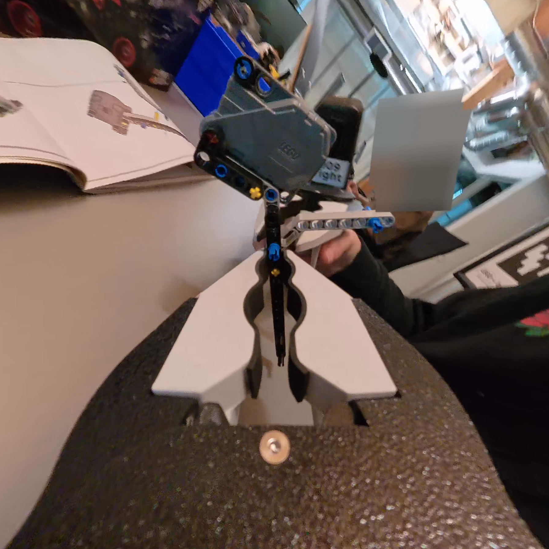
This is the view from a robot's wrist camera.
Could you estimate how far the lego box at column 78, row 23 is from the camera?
Its depth is about 23.1 centimetres.
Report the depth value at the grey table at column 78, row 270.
13.8 centimetres from the camera.
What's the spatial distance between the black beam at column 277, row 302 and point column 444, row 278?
~432.9 centimetres
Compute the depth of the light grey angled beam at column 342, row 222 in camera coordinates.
I'd say 13.8 centimetres.
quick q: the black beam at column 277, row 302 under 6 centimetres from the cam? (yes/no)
no
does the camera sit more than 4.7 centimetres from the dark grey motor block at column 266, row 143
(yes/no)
yes
